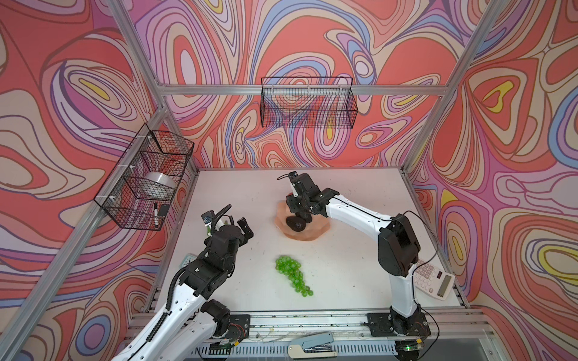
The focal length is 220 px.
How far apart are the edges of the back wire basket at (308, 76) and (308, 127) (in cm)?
23.3
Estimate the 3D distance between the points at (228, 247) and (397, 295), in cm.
48.4
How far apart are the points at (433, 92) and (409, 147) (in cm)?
32.0
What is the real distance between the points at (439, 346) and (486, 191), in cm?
53.4
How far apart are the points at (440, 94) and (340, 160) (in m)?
0.527
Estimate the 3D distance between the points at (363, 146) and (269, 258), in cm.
75.2
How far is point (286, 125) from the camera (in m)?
1.080
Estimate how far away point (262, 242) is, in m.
0.951
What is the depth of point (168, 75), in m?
0.880
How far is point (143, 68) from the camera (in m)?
0.824
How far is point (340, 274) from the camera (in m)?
0.870
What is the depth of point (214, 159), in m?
1.216
